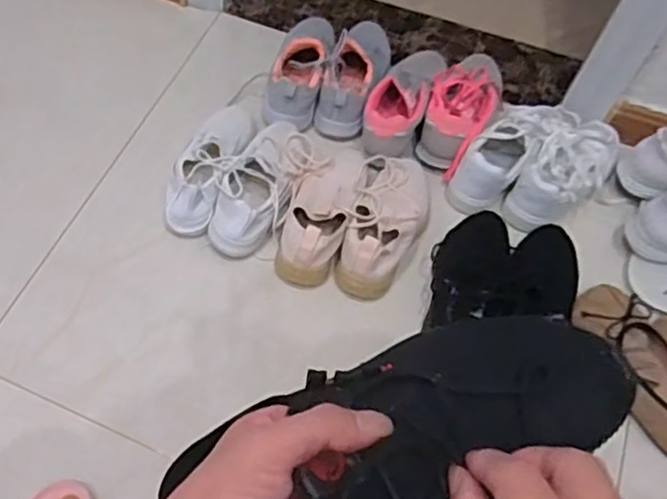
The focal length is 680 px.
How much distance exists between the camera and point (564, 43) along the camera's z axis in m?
1.36

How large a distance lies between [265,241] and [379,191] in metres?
0.18

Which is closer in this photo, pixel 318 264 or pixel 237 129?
pixel 318 264

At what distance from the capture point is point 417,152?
3.608 feet

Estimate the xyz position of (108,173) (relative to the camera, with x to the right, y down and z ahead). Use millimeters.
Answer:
(-352, -119, 1034)

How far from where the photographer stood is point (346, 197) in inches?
39.13

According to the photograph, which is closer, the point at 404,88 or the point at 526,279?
the point at 526,279

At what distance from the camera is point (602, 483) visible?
278mm

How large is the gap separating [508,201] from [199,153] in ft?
1.50

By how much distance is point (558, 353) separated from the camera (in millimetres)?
347

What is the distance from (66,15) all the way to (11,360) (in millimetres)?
674

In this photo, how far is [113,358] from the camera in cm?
86.6

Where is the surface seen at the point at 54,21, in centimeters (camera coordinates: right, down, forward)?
(-50.3, -41.2, 118.5)

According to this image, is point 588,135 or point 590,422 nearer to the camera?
point 590,422

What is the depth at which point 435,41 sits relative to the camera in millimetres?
1248

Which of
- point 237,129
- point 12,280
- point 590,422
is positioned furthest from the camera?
point 237,129

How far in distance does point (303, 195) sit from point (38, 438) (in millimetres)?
488

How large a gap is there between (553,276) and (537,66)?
465 mm

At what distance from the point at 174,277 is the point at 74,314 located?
146 millimetres

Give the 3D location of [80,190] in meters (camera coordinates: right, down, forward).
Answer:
(-0.386, -0.090, 1.003)

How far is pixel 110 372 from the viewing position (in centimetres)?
85.3

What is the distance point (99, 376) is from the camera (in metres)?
0.85

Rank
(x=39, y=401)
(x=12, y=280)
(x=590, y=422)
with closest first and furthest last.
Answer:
(x=590, y=422) < (x=39, y=401) < (x=12, y=280)
